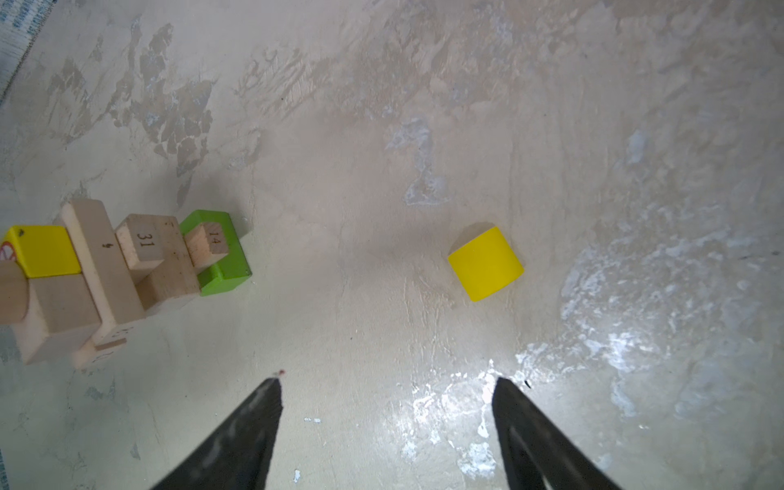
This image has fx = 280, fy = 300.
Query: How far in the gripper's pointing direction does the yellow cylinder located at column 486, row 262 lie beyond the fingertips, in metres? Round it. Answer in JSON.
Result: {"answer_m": 0.07}
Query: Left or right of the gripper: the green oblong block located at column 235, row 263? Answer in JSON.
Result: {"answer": "left"}
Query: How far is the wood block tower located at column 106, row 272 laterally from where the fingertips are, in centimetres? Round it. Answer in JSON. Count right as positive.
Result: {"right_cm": -15}
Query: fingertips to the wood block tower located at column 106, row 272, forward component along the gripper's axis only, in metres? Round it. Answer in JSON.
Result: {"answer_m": 0.07}
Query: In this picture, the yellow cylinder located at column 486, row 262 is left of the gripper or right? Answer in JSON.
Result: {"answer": "right"}
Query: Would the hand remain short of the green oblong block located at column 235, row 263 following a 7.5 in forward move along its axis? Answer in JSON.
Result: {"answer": false}
